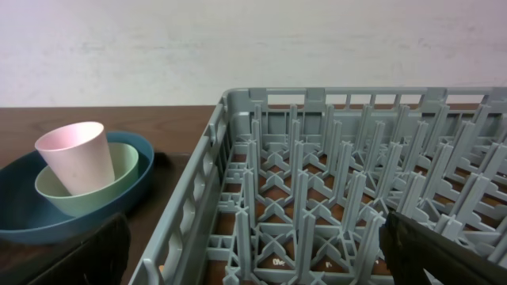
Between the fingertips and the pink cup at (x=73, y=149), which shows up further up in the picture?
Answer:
the pink cup at (x=73, y=149)
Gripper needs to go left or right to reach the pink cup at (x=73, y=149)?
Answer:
left
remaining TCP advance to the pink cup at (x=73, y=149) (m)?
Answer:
0.188
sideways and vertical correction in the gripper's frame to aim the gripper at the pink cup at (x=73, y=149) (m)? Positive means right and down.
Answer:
[-0.205, 0.058]
